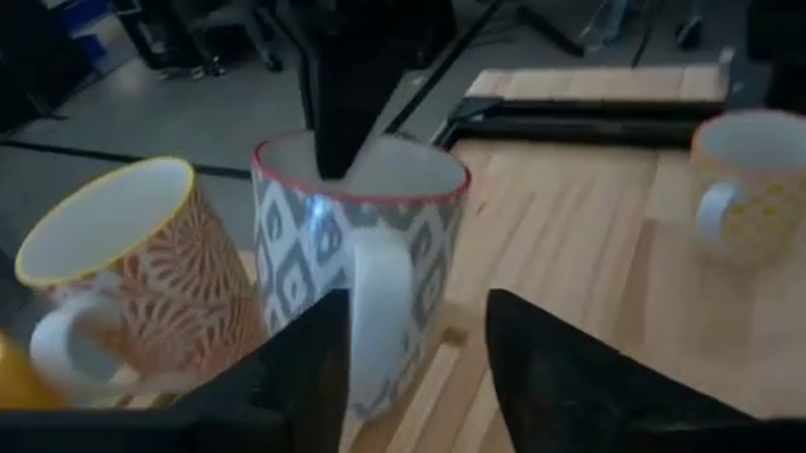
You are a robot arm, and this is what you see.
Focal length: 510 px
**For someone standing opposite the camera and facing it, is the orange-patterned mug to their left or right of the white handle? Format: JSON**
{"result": "right"}

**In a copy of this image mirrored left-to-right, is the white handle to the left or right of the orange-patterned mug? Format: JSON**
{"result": "left"}

